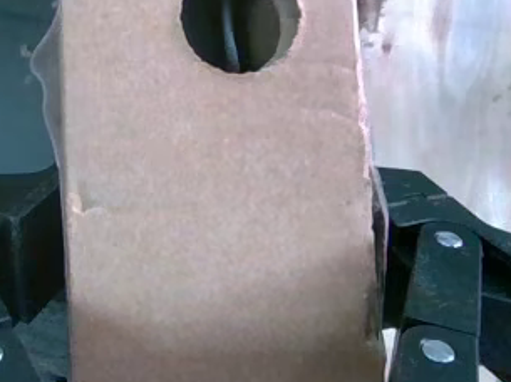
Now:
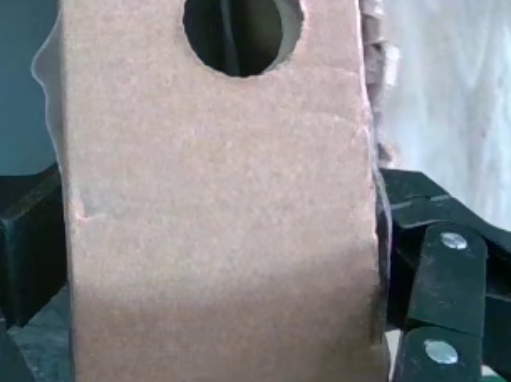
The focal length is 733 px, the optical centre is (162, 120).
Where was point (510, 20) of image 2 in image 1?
[494, 171]
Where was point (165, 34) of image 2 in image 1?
moved
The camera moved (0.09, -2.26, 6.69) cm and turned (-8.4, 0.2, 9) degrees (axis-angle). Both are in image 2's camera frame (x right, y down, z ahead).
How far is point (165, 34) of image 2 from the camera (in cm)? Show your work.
Same point in image 1: it moved, so can't triangulate
Estimated depth ~ 11.9 cm
